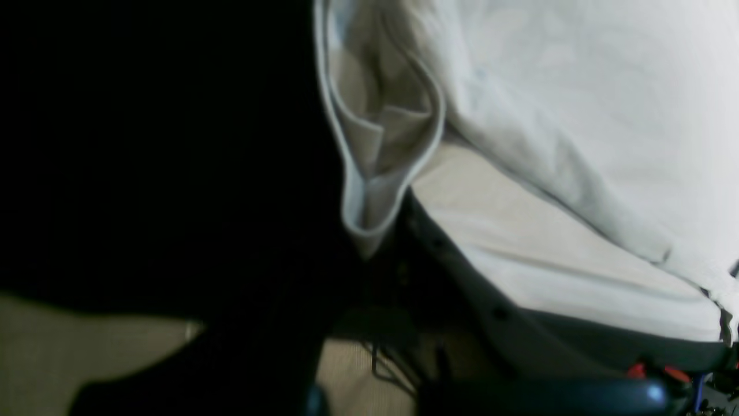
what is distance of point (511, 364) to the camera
5.2 cm, roughly.
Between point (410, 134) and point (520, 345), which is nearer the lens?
Point (520, 345) sits closer.
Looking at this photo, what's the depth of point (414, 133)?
Roughly 12.8 cm.
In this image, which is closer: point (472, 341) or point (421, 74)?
Point (472, 341) is nearer the lens.
